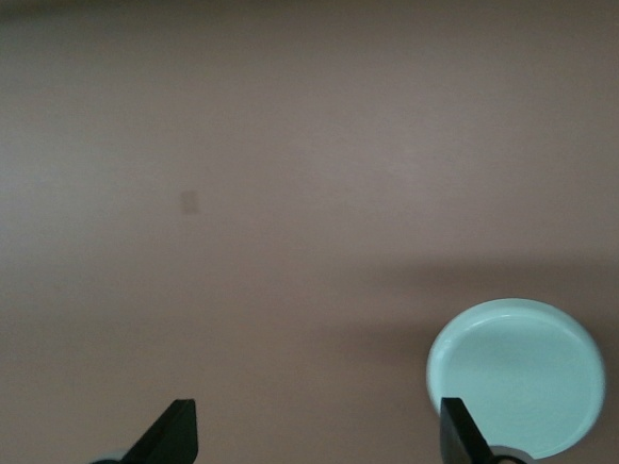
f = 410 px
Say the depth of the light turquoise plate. 17.0 in
